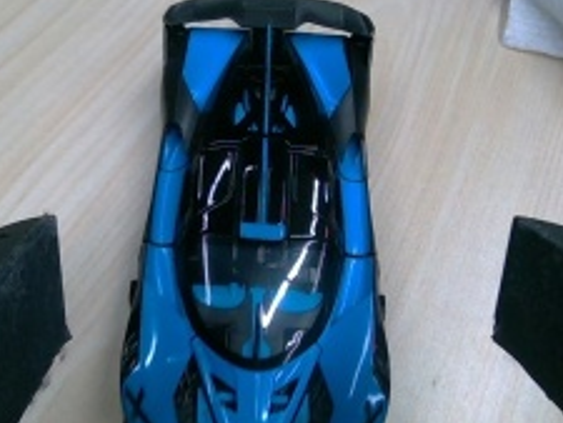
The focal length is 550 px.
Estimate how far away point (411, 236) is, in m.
0.18
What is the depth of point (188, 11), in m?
0.18
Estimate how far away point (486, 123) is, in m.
0.20
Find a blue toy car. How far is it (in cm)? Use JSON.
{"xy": [256, 379], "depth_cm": 13.5}
